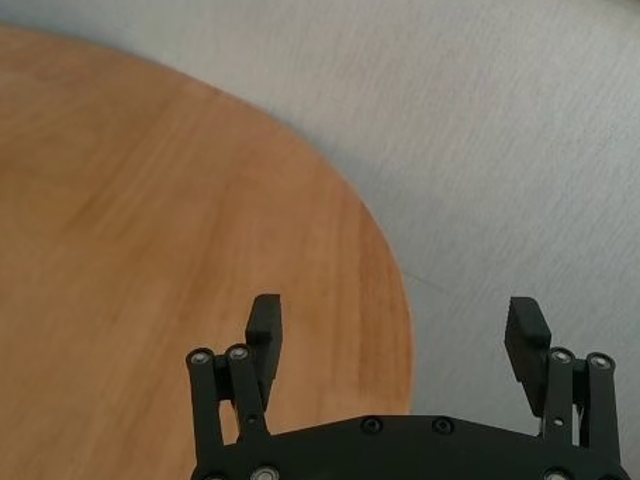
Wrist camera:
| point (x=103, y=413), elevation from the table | 0.000 m |
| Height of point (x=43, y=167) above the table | 0.000 m |
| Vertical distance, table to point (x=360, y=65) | 0.085 m |
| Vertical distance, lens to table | 0.252 m |
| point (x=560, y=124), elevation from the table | 0.108 m |
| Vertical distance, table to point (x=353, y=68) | 0.079 m |
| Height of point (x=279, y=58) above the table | 0.059 m |
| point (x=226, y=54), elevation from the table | 0.040 m |
